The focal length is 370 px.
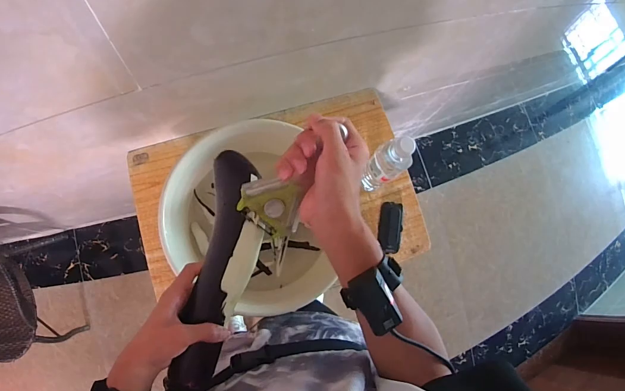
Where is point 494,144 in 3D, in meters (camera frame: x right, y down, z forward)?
(1.023, -0.238, 1.839)

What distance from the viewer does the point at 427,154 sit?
1727 mm

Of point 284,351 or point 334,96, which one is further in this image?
point 334,96

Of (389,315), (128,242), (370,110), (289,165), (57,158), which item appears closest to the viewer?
(389,315)

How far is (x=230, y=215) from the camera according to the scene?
1.373 ft

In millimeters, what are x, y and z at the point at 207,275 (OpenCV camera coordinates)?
(-118, 95, 407)

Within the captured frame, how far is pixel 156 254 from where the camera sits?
72.3cm

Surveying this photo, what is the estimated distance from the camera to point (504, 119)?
1.918 m

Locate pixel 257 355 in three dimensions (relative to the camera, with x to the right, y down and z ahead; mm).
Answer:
(-65, 221, 467)

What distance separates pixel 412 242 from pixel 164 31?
666mm

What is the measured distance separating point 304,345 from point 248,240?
0.611 ft

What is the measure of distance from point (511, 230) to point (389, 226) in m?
1.321

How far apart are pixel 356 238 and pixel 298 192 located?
0.089 m

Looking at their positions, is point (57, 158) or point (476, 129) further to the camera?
point (476, 129)

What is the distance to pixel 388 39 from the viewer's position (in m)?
0.649

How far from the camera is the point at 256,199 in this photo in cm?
40.9

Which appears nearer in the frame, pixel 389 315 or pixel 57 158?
pixel 389 315

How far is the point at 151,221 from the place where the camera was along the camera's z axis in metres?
0.729

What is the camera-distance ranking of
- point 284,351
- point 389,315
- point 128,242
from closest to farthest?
point 389,315 < point 284,351 < point 128,242

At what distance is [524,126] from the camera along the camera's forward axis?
192.1 cm

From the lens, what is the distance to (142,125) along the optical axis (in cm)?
65.4

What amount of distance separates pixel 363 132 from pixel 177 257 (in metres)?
0.502

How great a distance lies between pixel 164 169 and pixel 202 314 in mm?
452
